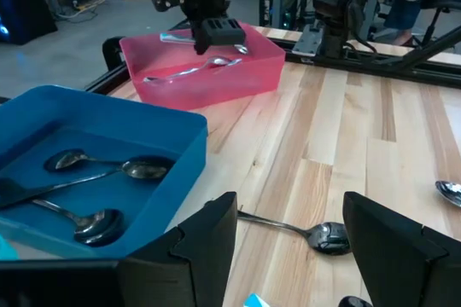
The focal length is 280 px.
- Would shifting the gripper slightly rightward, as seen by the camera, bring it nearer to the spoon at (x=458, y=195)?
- Yes
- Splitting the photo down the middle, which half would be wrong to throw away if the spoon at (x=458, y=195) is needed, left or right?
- Right
